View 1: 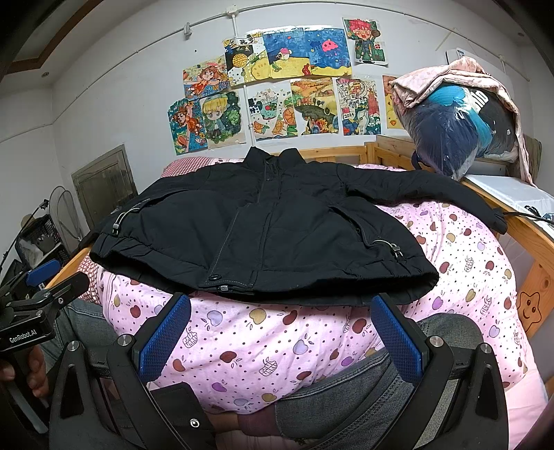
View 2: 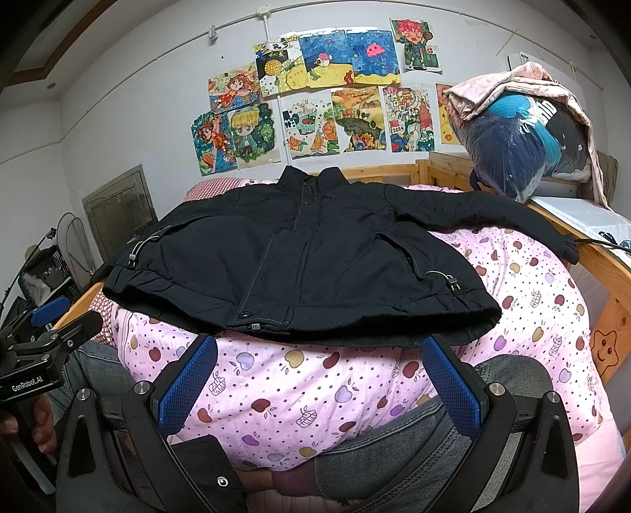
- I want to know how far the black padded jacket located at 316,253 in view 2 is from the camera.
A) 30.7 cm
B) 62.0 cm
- A
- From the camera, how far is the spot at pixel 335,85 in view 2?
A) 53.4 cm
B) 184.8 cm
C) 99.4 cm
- C
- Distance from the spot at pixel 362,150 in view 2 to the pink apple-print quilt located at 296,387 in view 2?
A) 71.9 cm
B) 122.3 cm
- B
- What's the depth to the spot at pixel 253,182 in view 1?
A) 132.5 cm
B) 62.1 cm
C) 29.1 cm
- B
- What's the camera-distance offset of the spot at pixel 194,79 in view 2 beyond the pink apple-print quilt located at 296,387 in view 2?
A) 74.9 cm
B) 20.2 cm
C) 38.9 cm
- A
